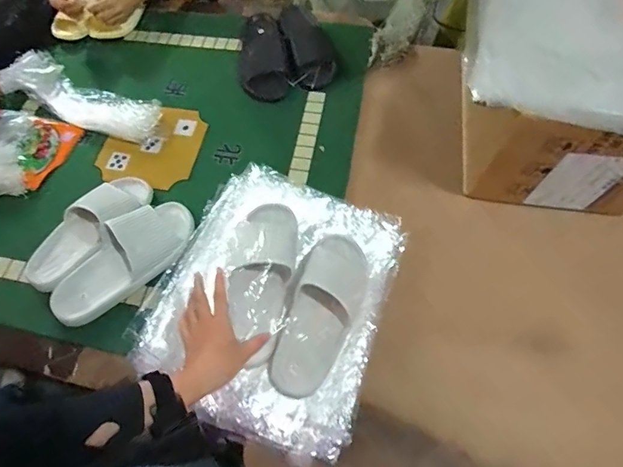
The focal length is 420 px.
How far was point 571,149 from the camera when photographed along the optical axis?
65.7 cm

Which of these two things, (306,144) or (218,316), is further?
(306,144)

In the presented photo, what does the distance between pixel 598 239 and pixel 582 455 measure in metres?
0.515

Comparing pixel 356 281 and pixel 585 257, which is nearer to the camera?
pixel 356 281

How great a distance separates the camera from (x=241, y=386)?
0.629 meters

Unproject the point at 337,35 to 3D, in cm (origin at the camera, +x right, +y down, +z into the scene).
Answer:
(5.8, -45.3, 96.0)

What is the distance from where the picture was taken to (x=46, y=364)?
640mm

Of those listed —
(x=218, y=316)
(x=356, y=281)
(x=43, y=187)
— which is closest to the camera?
(x=218, y=316)

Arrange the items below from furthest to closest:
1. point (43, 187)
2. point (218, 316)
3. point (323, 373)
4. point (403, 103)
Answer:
point (403, 103) > point (43, 187) > point (323, 373) > point (218, 316)

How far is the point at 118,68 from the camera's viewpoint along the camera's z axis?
94.8 cm

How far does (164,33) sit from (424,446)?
1.040 meters

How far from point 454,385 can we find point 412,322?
0.113m

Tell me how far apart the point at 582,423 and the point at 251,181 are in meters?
0.627

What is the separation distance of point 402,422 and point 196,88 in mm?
785

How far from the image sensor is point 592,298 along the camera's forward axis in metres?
0.948

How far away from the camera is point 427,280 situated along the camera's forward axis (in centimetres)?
73.3

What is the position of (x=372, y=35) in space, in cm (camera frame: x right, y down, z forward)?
(14.0, -46.2, 98.4)

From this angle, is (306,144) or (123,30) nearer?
(306,144)

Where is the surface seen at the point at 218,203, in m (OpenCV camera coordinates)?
(-0.169, -0.053, 0.741)

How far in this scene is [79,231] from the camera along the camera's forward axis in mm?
739

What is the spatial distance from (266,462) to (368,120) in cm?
67.8

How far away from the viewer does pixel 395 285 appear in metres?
0.736

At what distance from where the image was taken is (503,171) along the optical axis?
0.730 metres
